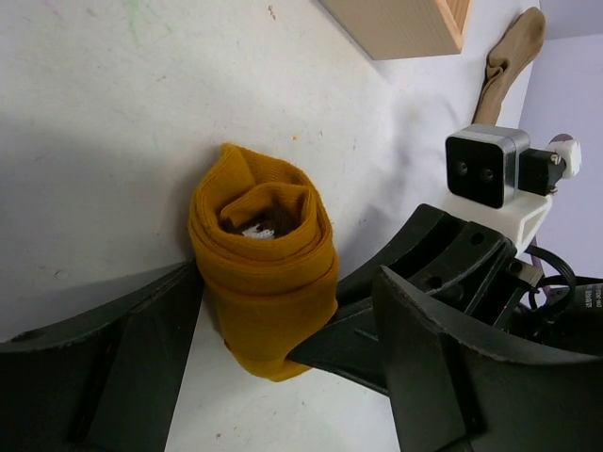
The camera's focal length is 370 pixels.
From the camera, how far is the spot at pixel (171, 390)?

11.6 centimeters

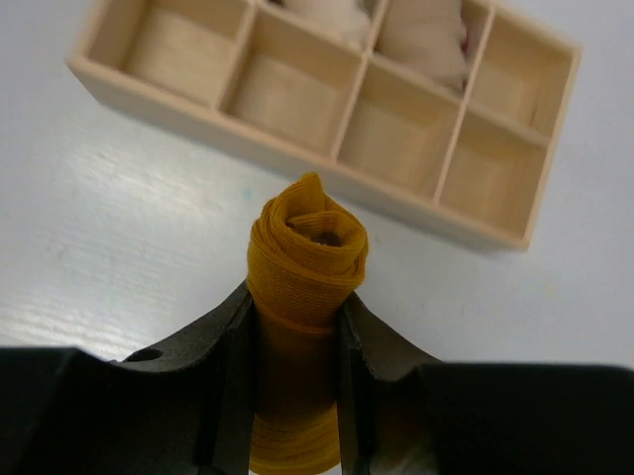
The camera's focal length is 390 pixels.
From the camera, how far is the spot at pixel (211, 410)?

6.6 centimeters

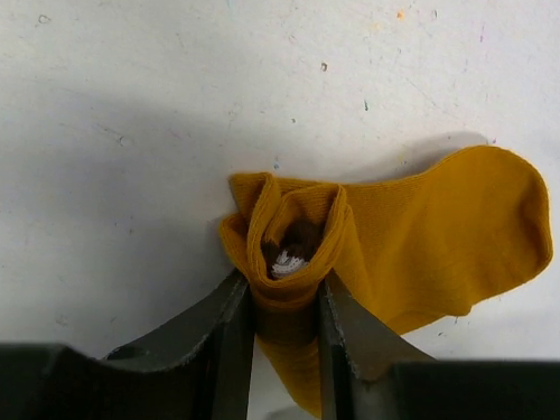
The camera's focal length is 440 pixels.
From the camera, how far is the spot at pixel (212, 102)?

13.9 centimeters

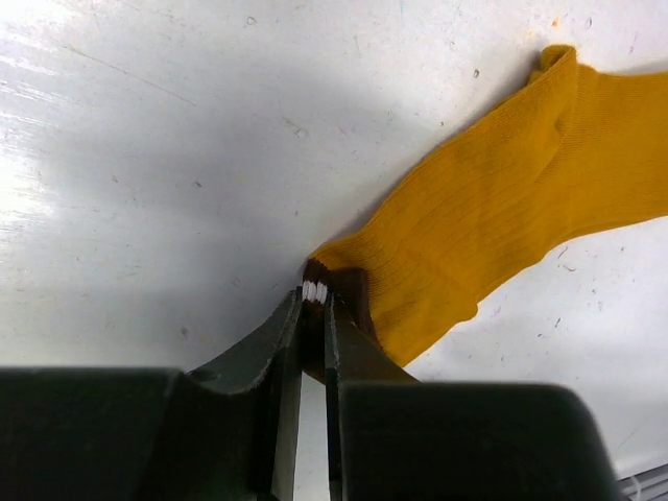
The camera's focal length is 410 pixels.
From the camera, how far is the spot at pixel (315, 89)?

12.9 centimeters

